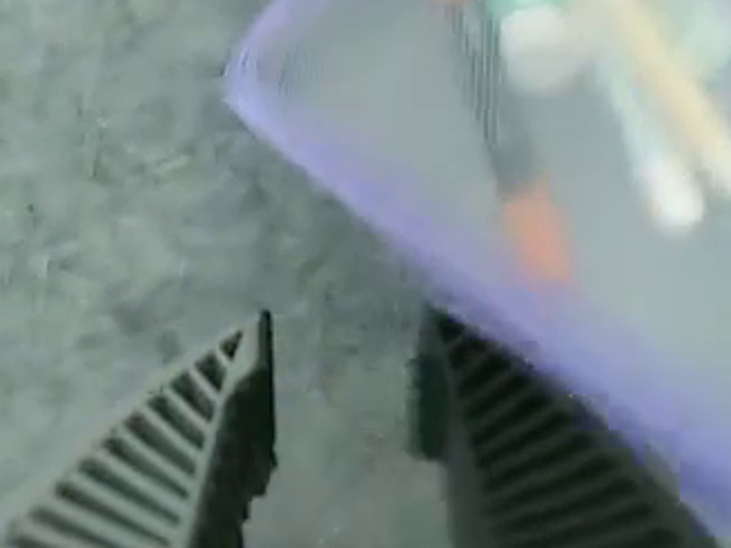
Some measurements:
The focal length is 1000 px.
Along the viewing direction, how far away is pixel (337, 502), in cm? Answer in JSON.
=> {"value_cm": 30.0}
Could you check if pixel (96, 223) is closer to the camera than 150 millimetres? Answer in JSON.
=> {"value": false}
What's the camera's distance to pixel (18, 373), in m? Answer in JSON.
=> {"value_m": 0.289}
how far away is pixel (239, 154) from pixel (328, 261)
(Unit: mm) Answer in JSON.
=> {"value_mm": 42}
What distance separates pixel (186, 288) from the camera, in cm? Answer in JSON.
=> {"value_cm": 29.6}
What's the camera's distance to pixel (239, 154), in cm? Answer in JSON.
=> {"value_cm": 29.9}
